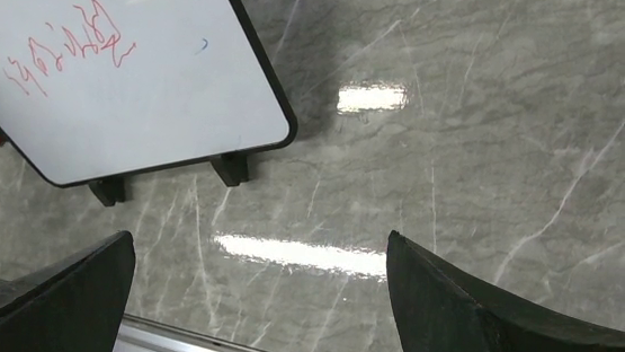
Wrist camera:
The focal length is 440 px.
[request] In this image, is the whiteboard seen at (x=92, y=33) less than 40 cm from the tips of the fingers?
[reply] yes
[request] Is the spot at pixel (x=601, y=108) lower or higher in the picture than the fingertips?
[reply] higher
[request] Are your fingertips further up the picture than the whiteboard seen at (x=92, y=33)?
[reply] no
